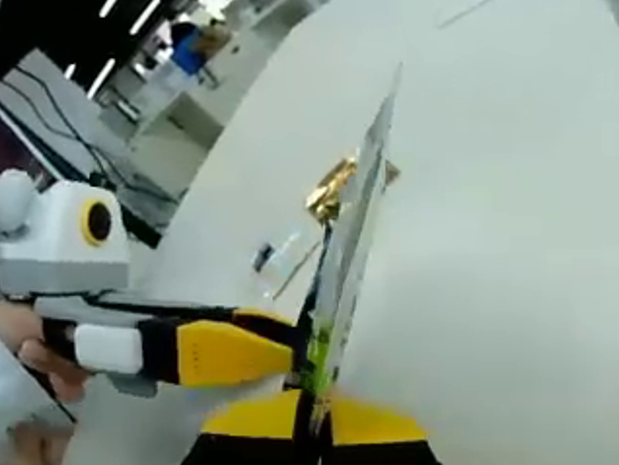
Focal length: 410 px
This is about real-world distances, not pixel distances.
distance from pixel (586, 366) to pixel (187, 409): 245 millimetres
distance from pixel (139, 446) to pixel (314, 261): 204 millimetres
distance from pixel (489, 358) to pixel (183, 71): 3168 millimetres
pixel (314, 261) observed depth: 264 millimetres
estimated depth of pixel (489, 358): 139 millimetres
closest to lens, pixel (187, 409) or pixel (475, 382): pixel (475, 382)
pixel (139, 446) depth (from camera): 274 millimetres
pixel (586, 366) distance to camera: 109 millimetres
